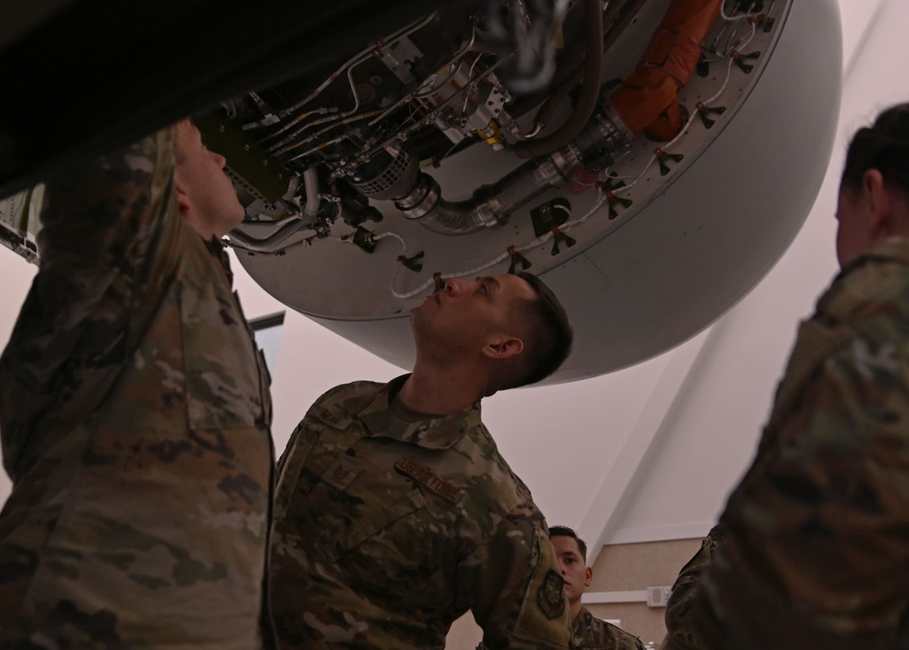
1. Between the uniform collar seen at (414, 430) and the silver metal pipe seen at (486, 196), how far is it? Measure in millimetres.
about 581 millimetres
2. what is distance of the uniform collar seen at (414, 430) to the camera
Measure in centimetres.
about 231.6 centimetres
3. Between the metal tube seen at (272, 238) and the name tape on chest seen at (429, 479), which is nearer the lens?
the name tape on chest
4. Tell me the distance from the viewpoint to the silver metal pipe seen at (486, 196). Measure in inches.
about 105.4 inches
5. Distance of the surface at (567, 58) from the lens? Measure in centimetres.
about 250.9 centimetres
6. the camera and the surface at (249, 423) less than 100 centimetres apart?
no
